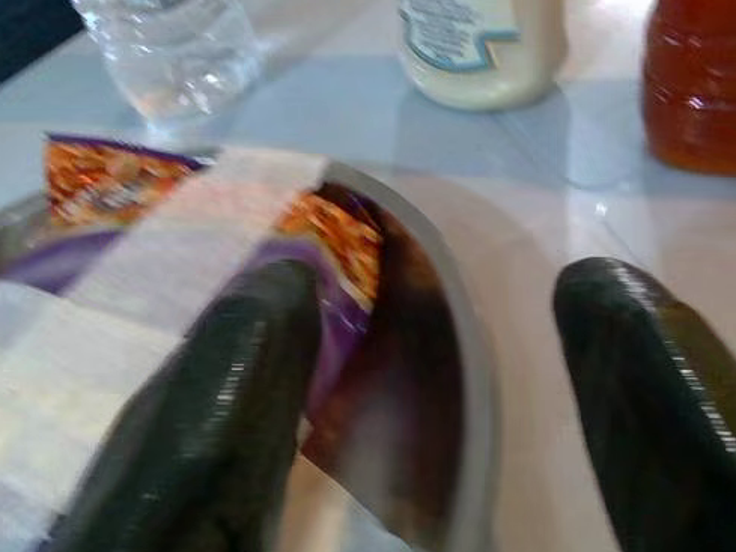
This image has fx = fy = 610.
Seen from the camera, the surface at (596,81) lies at a depth of 20.8 cm.
The distance from the camera to the surface at (477,367) is 11.9 cm.
The z-distance from the camera to the surface at (200,200) is 15.8 cm.
The surface at (726,0) is at a depth of 13.2 cm.
In this photo, of the surface at (553,185) and the surface at (336,193), the one closer to the camera is the surface at (336,193).
From the surface at (553,185) to the surface at (726,0) it is 6.5 cm.
In camera coordinates, the surface at (533,244) has a depth of 16.2 cm.
